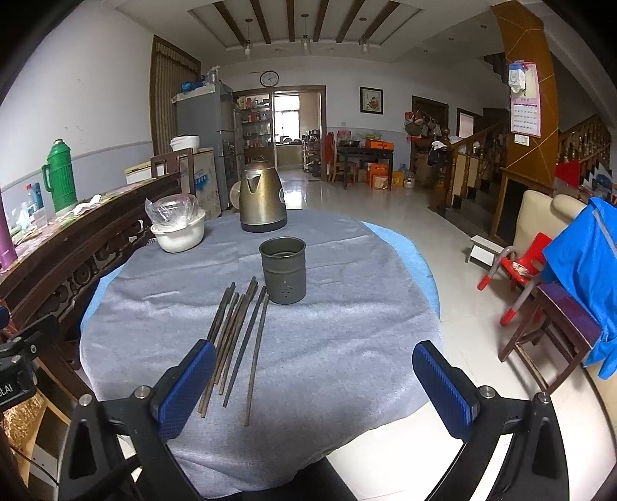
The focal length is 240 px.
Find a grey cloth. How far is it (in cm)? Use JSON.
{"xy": [335, 374], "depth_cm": 29.8}
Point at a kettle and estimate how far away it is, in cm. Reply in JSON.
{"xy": [262, 199], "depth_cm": 67.1}
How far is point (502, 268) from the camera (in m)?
1.61
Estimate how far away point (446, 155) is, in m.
2.42
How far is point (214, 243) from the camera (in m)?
0.65
